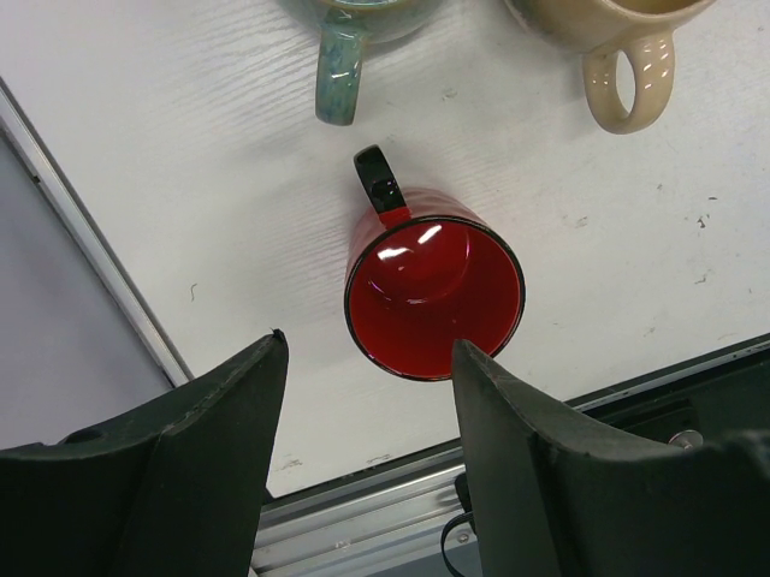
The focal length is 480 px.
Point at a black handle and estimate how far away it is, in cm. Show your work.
Location: (373, 168)
Endpoints: (364, 151), (392, 209)
Size in the image = sqrt((392 - 364)^2 + (209 - 151)^2) = 64 px
Physical size ≈ 3.1 cm
Depth = focal length * physical size / size in the image = 480 * 3.1 / 64 = 23.2 cm
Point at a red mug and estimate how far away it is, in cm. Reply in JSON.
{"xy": [434, 279], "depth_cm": 31.2}
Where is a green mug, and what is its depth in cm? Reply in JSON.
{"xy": [351, 24], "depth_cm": 19.1}
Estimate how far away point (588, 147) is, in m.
0.288
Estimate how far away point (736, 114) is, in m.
0.285
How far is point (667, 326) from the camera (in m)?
0.343
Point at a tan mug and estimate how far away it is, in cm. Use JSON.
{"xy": [597, 29], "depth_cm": 19.4}
